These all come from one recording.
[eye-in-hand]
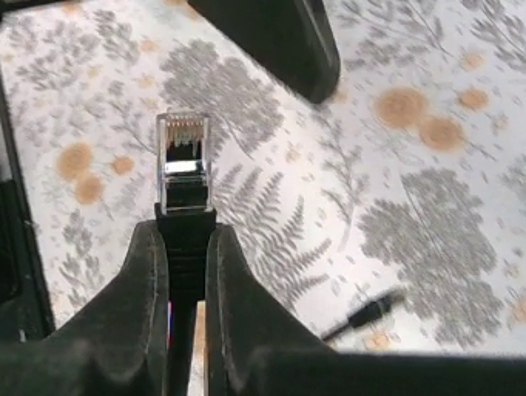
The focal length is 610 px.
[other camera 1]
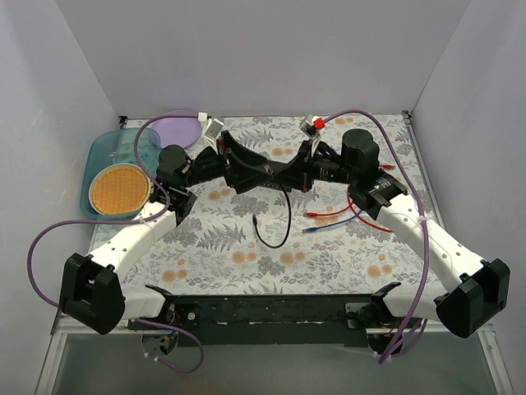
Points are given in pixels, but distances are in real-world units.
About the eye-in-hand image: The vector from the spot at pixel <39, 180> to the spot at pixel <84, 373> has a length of 57.3 cm.
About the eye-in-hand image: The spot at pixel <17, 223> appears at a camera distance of 55.2 cm.
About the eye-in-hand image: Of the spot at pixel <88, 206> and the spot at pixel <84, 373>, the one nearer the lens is the spot at pixel <84, 373>.
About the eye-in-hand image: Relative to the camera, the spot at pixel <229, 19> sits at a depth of 17.0 cm.
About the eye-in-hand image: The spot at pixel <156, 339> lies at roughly 8.0 cm from the camera.
